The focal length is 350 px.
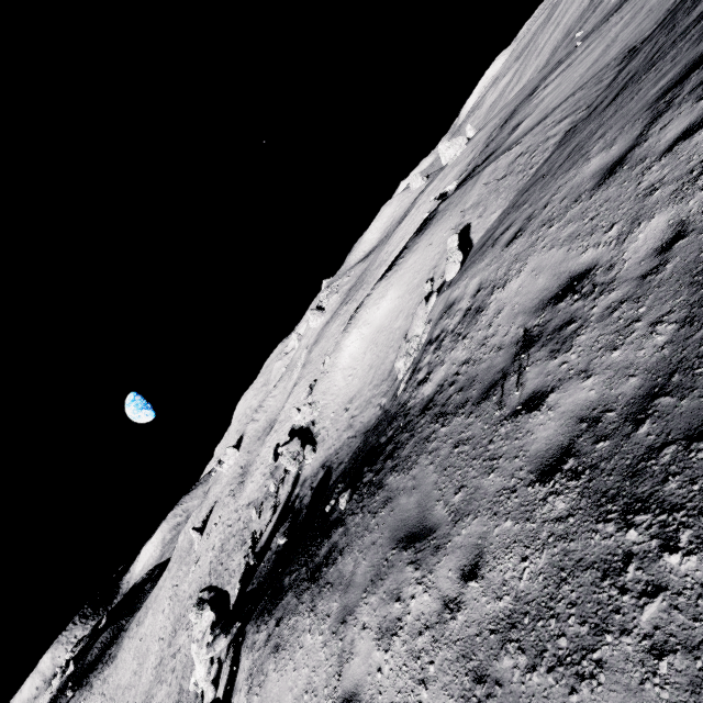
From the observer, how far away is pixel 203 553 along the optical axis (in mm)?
49375

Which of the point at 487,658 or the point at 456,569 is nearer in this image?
the point at 487,658

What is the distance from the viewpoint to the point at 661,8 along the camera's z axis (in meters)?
10.8

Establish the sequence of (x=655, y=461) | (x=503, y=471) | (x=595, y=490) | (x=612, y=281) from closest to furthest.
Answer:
(x=655, y=461) < (x=595, y=490) < (x=503, y=471) < (x=612, y=281)

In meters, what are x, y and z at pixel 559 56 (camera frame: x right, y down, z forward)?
(14.82, -21.00, 25.03)

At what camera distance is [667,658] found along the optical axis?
71.6 inches

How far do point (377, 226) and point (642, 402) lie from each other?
72.0 meters

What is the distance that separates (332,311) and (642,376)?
54738 millimetres

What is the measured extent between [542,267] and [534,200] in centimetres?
320

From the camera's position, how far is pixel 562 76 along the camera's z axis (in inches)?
656

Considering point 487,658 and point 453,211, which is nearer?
point 487,658

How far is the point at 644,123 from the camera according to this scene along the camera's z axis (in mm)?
5715

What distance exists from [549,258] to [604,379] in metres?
3.05

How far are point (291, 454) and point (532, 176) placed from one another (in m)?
16.1

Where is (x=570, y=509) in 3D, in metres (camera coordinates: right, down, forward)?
(1.85, 1.33, 2.97)

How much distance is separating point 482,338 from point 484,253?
10.7 ft

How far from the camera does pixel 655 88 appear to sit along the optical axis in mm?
6105

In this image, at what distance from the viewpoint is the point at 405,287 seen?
16172 millimetres

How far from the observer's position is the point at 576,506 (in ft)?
9.62

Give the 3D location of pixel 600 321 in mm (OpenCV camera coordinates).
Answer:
(2900, -352, 4098)

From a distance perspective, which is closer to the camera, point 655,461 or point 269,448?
point 655,461

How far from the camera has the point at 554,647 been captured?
243cm

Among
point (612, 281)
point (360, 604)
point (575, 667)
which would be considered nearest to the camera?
point (575, 667)
